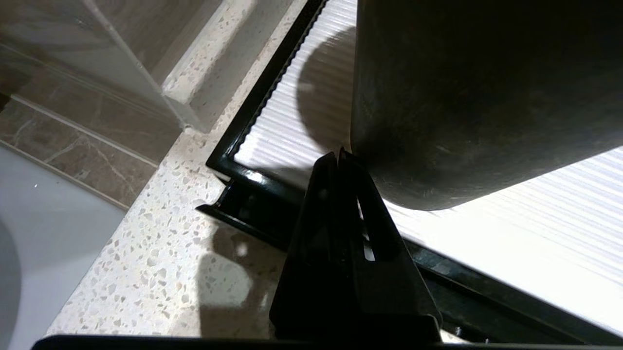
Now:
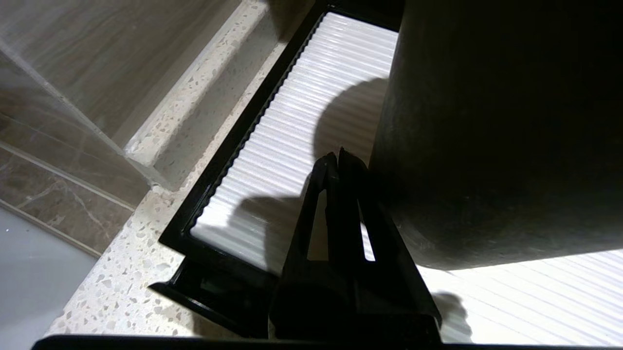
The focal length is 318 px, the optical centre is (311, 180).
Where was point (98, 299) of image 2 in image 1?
[141, 230]
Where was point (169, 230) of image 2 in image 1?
[215, 155]
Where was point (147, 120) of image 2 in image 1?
[181, 59]
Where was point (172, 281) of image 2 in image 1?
[216, 203]
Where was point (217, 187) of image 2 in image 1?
[257, 118]
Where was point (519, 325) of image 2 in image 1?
[543, 244]
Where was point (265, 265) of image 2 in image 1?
[304, 185]
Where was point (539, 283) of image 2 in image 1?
[563, 209]
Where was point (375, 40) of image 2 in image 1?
out of view
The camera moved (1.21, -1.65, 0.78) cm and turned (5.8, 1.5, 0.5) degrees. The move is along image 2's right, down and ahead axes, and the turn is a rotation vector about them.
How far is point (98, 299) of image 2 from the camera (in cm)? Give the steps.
Same point in image 1: (141, 230)
Lens distortion: small
With the camera's turn undone = (141, 230) rotated by (-5.8, -1.5, -0.5) degrees = (127, 266)
Disparity in y = 266 − 299 = -33 px
Pixels from centre = 266 − 180 = 86 px
Depth = (focal length × move down − pixels from centre × move ahead) ÷ disparity = (318 × (-1.65) − 86 × 0.78) ÷ (-33) = (-524.7 − 67.08) ÷ (-33) = -591.78 ÷ (-33) = 17.9 cm
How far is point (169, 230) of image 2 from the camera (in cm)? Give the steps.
Same point in image 1: (215, 155)
Lens distortion: small
With the camera's turn undone = (215, 155) rotated by (-5.8, -1.5, -0.5) degrees = (206, 188)
Disparity in y = 188 − 230 = -42 px
Pixels from centre = 188 − 180 = 8 px
Depth = (focal length × move down − pixels from centre × move ahead) ÷ disparity = (318 × (-1.65) − 8 × 0.78) ÷ (-42) = (-524.7 − 6.24) ÷ (-42) = -530.94 ÷ (-42) = 12.6 cm
